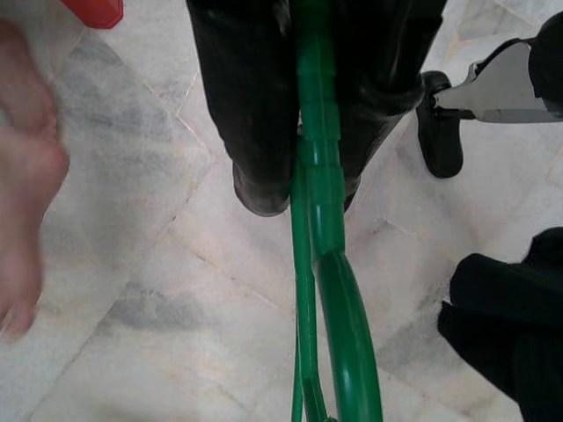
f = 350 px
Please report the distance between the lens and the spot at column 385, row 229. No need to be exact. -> 64 centimetres
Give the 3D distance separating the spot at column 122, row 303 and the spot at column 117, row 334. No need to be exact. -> 6 centimetres
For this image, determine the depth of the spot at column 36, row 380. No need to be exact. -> 64 centimetres
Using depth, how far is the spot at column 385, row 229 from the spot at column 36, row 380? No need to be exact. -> 70 centimetres
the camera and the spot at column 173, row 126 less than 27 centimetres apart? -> No
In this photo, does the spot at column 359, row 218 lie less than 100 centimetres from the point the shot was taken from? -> Yes
